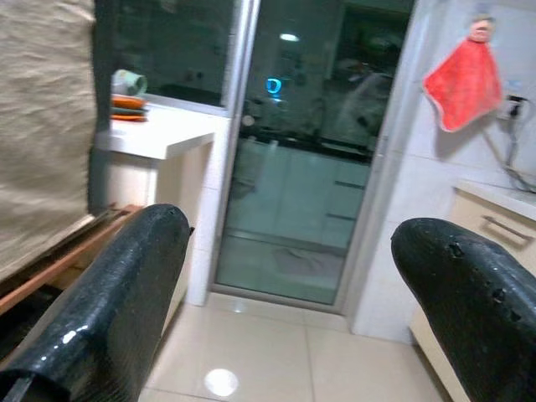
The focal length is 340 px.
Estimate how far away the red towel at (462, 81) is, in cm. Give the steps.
Real size ~ 20.4 cm
Edges: (450, 53), (478, 117)
Size in pixels = sqrt((478 - 450)**2 + (117 - 53)**2) = 70 px
Distance = focal length * real size / size in pixels = 340 * 20.4 / 70 = 99.1 cm
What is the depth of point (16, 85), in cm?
41.0
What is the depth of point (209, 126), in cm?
118.6
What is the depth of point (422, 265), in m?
0.09
